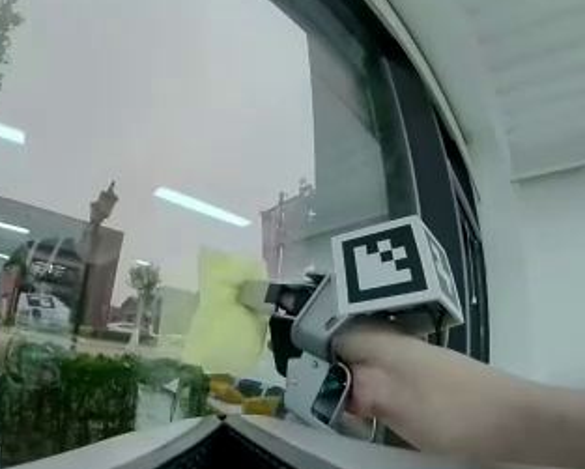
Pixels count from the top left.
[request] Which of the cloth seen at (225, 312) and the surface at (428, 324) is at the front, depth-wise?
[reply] surface at (428, 324)
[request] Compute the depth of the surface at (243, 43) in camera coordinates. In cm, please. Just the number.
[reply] 84.0
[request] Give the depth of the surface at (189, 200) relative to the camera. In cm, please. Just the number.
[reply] 58.8
